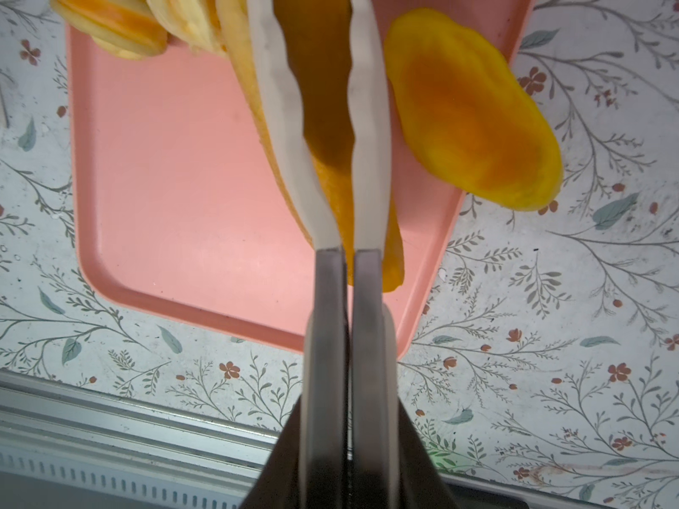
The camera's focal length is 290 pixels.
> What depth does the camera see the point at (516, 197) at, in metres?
0.150 metres
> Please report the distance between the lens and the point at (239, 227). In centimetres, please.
22.0 centimetres
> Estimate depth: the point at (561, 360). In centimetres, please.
23.7 centimetres
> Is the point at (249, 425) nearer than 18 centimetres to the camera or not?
No
